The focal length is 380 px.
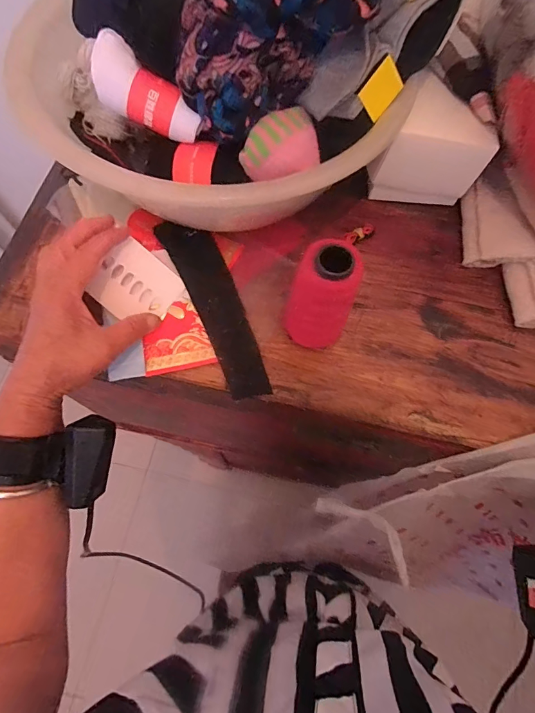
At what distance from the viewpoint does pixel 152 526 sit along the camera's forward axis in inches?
48.40

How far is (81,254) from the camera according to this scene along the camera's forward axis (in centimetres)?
31.1

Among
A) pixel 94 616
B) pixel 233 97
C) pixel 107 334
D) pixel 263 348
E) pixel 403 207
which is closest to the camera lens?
pixel 233 97

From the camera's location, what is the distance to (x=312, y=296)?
10.87 inches

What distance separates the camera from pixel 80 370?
301mm

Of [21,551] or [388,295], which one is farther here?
[388,295]

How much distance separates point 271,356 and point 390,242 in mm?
177

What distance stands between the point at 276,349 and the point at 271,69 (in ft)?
0.709

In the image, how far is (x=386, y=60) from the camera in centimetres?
28.4

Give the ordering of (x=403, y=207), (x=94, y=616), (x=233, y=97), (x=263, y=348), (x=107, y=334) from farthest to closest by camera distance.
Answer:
(x=94, y=616), (x=403, y=207), (x=263, y=348), (x=107, y=334), (x=233, y=97)

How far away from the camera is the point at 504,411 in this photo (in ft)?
1.075

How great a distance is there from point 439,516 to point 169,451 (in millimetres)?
1034

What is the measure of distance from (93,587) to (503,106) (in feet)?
4.607

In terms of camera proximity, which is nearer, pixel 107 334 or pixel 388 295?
pixel 107 334

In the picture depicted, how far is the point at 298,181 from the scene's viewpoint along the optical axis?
0.281 metres

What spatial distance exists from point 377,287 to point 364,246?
0.048 meters

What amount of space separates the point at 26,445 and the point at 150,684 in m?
0.184

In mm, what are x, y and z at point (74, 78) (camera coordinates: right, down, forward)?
(-170, -245, 338)

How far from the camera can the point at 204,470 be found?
130.2cm

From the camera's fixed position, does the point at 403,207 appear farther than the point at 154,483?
No

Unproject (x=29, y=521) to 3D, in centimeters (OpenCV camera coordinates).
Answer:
(-18.2, 12.6, 29.9)

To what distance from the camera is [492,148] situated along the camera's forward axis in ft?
1.107

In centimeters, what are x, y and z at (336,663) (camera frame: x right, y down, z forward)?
(4.5, 19.9, 25.1)
